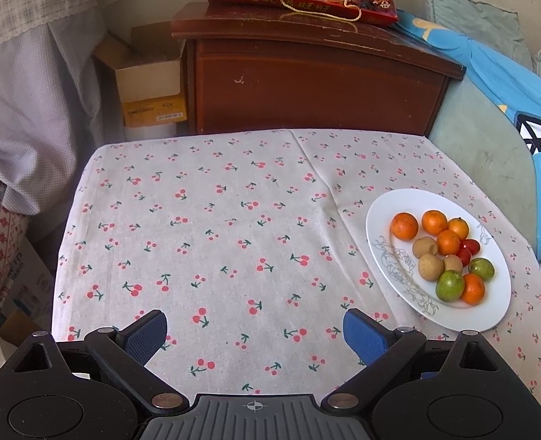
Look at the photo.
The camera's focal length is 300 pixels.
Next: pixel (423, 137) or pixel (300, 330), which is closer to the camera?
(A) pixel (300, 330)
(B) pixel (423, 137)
A
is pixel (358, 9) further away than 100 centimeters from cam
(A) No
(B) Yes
A
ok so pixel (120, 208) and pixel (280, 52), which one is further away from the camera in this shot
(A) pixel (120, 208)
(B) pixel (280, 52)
B
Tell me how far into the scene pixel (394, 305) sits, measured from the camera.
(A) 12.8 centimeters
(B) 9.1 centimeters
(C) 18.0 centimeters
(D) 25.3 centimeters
D
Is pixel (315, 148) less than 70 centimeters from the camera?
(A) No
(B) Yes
B
